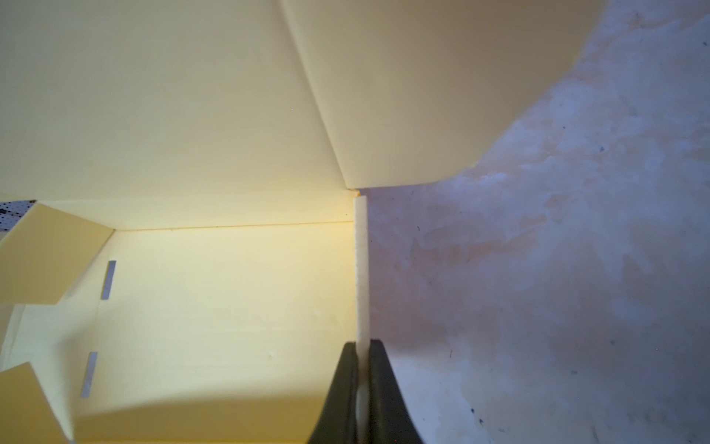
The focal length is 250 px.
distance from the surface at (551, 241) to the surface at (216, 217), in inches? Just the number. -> 7.4
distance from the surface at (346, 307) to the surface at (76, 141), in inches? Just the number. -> 4.5
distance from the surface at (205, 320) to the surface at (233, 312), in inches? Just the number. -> 0.6
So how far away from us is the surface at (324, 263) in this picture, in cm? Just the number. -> 13.7
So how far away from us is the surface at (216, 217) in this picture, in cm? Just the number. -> 13.2
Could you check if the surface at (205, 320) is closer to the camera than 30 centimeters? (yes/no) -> yes
